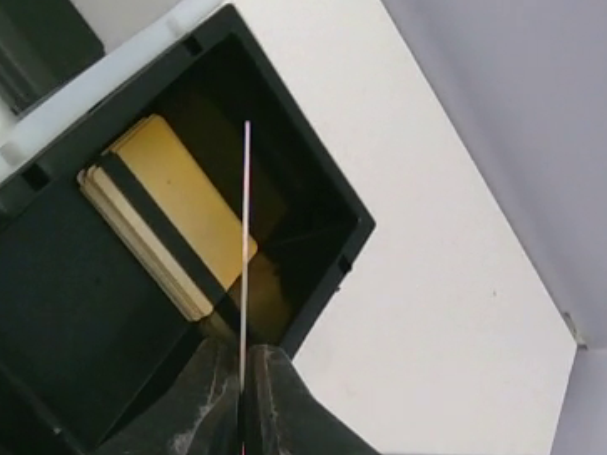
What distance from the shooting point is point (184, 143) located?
323mm

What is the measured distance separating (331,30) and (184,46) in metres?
0.23

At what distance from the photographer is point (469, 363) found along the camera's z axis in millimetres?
498

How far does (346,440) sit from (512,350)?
19.67 inches

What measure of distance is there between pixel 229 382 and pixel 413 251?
0.38 metres

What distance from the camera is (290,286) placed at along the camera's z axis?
293 mm

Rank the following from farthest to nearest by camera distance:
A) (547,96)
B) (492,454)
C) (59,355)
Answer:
(547,96)
(492,454)
(59,355)

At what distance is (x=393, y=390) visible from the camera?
427 mm

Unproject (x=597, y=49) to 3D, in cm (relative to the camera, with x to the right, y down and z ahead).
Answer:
(21.7, -13.1, 51.2)

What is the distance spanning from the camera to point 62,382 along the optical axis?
0.26m

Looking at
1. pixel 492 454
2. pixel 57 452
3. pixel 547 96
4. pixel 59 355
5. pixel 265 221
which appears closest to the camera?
pixel 57 452

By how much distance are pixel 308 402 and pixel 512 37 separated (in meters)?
0.49

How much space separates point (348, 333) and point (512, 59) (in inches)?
11.06

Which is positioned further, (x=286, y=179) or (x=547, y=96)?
(x=547, y=96)

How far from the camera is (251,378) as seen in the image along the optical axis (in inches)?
4.56

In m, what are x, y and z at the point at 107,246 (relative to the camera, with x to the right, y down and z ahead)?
(-0.089, 0.009, 0.293)

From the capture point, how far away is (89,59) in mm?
298

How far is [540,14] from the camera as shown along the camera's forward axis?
20.32 inches

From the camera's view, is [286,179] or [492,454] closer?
[286,179]

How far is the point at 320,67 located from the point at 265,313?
0.22 metres

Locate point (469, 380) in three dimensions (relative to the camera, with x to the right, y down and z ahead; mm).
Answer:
(123, 115, 494)

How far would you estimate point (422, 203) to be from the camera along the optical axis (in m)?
0.50
